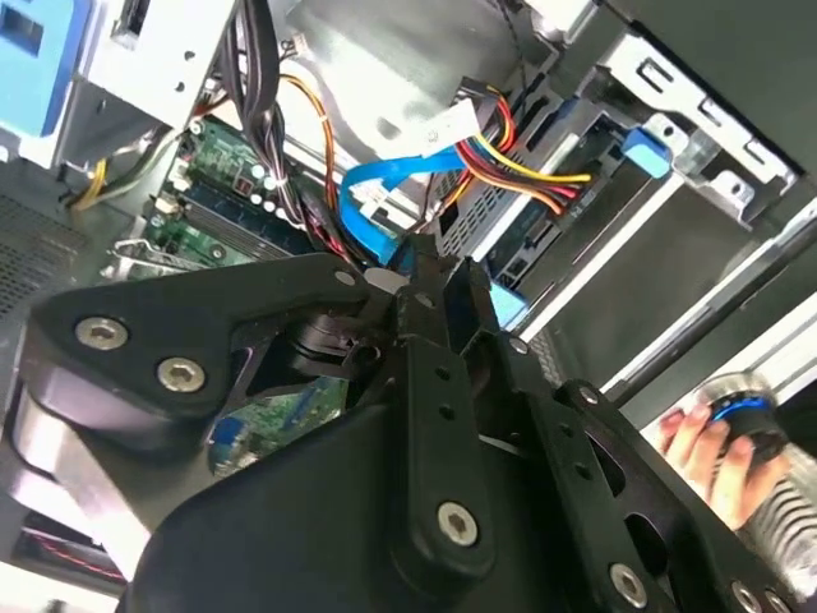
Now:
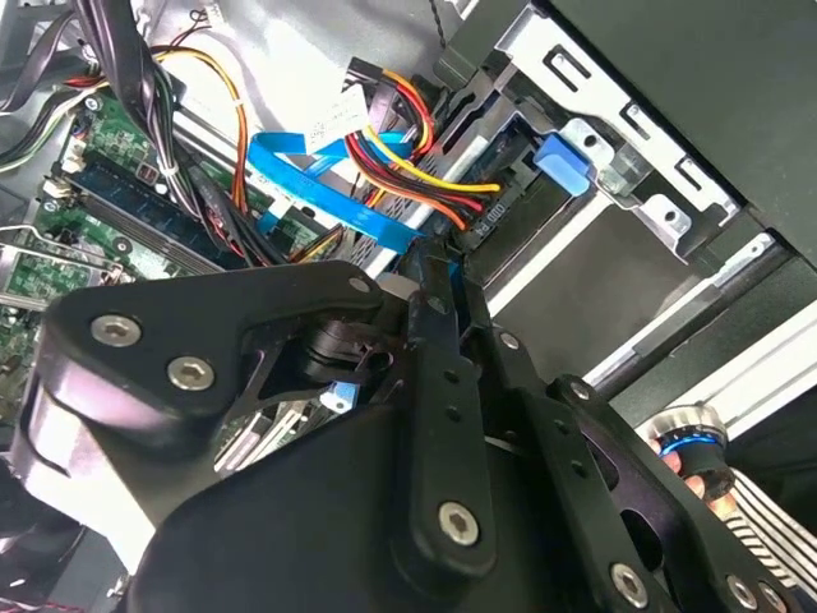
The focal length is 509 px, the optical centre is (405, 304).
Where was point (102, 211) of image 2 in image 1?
[201, 222]
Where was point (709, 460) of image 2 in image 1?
[759, 423]
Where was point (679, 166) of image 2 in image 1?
[746, 147]
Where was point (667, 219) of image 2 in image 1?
[733, 191]
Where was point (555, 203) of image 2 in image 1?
[636, 186]
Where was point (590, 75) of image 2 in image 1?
[673, 79]
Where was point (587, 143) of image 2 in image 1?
[666, 133]
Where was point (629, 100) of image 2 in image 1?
[705, 96]
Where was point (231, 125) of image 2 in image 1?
[314, 139]
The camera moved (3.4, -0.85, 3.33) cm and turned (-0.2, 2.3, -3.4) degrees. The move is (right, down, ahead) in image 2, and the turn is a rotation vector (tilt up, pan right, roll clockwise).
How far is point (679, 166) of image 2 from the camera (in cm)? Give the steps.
Same point in image 1: (746, 147)
Lens distortion: small
Corrected for the turn = (746, 147) rotated by (0.2, -2.3, 3.4) degrees = (726, 169)
Parallax in x = 726 - 679 = 47 px
Pixels from centre = 726 - 405 = 321 px
Depth = (focal length · move right - pixels from centre · move ahead) / parallax = (509 · 3.4 - 321 · 3.33) / 47 = (1730.6 - 1068.93) / 47 = 661.67 / 47 = 14.1 cm
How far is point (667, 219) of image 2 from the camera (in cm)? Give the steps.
Same point in image 1: (733, 191)
Lens distortion: small
Corrected for the turn = (733, 191) rotated by (0.2, -2.3, 3.4) degrees = (711, 211)
Parallax in x = 711 - 667 = 44 px
Pixels from centre = 711 - 405 = 306 px
Depth = (focal length · move right - pixels from centre · move ahead) / parallax = (509 · 3.4 - 306 · 3.33) / 44 = (1730.6 - 1018.98) / 44 = 711.62 / 44 = 16.2 cm
